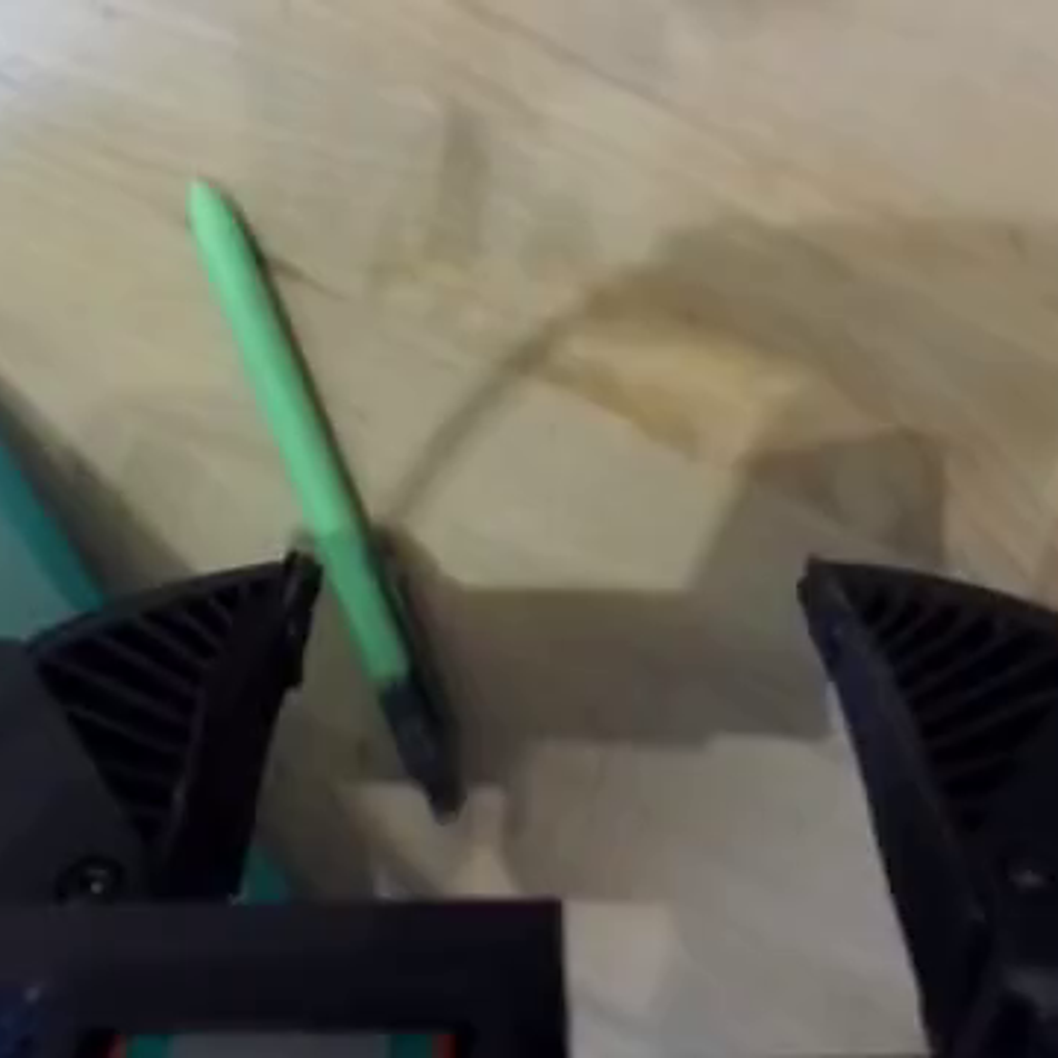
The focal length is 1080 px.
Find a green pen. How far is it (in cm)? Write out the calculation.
Location: (307, 471)
Endpoints: (203, 180), (457, 810)
Size in the image = sqrt((457 - 203)^2 + (810 - 180)^2) = 679 px
Actual size: about 15.2 cm
Depth = focal length * actual size / size in the image = 1080 * 15.2 / 679 = 24.2 cm
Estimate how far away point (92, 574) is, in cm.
25.5
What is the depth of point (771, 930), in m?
0.240
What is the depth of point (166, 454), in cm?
25.0
